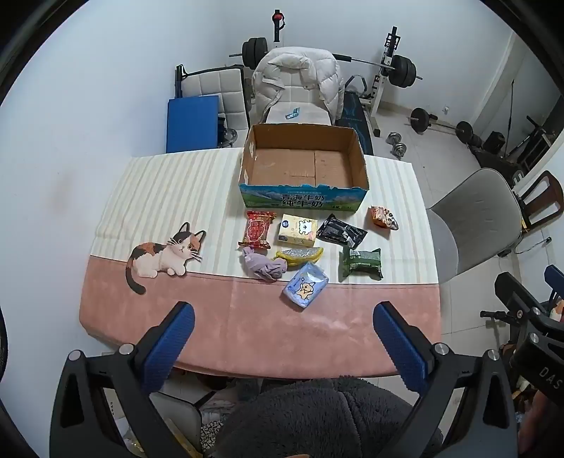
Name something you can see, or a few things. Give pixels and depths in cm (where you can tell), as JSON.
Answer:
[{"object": "grey chair", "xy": [472, 218]}, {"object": "barbell rack", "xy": [388, 70], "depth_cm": 126.9}, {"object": "pale tiled floor", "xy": [423, 148], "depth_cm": 168.3}, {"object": "white puffer jacket", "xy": [324, 75], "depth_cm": 105.4}]

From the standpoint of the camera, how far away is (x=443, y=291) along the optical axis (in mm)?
1132

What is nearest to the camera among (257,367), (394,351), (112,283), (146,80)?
(394,351)

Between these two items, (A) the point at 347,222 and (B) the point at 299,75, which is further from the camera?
(B) the point at 299,75

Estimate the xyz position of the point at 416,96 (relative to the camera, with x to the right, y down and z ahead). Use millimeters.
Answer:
(1465, -1556, 1664)

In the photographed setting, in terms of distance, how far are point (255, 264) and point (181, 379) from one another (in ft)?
3.164

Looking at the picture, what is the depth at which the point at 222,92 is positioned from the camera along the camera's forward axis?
951 millimetres

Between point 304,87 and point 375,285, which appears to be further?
point 304,87

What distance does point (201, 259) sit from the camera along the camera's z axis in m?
0.541

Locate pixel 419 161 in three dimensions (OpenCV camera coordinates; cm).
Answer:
(123.9, -70.2, 160.4)

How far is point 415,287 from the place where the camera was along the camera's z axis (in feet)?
1.650

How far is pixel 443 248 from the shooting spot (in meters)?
0.832

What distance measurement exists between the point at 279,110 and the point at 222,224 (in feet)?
3.366

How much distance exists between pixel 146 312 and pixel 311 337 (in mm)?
436

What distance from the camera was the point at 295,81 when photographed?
1139 millimetres

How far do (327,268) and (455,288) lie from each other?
1282 millimetres

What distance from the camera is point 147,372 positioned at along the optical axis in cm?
6.3

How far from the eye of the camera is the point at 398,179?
64.7 centimetres
